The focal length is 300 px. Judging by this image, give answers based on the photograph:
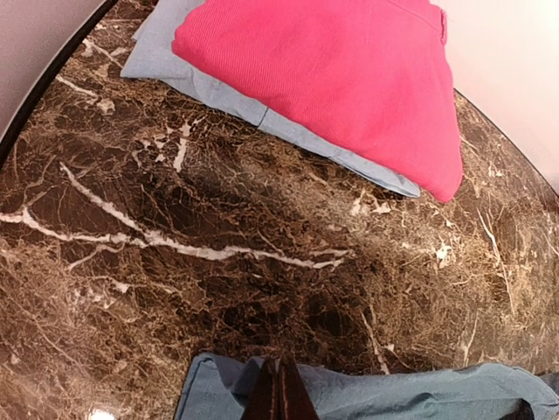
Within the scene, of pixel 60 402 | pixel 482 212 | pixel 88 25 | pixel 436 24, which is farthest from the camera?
pixel 482 212

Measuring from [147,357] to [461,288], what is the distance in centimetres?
30.6

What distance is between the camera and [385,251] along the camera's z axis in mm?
248

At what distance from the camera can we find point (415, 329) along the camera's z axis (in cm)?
24.3

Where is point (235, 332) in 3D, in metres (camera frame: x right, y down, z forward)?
(-0.025, 0.083, 0.195)

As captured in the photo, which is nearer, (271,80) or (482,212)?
(271,80)

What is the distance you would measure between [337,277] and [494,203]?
273mm

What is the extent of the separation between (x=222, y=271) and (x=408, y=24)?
28.4 cm

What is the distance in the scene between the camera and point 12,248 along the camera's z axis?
0.508 ft

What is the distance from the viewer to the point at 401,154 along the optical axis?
203 millimetres

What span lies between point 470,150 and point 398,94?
19.3 centimetres

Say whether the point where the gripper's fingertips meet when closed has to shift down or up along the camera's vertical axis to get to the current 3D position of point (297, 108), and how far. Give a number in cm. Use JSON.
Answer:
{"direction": "up", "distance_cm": 12.0}

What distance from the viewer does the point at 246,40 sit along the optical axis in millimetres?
163

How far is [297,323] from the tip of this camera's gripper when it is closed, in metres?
0.12

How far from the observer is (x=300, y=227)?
227 millimetres

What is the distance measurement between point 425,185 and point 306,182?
9.8 centimetres

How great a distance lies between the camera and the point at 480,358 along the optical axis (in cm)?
26.6

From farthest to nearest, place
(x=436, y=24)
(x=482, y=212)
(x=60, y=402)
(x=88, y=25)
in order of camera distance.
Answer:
(x=482, y=212)
(x=436, y=24)
(x=88, y=25)
(x=60, y=402)

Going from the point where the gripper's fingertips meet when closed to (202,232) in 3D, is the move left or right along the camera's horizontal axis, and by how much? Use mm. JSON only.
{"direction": "left", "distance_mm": 51}

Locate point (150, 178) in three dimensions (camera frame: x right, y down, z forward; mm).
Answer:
(-85, -23, 199)

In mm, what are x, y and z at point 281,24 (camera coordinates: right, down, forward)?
(7, -127, 177)

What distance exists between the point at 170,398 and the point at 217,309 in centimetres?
7.4

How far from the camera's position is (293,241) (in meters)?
0.22

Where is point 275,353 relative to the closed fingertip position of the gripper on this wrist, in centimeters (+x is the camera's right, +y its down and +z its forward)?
(0.0, 4.8, 10.8)

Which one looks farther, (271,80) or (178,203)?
(178,203)

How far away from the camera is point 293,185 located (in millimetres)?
232

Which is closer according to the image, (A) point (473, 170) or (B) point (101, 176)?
(B) point (101, 176)
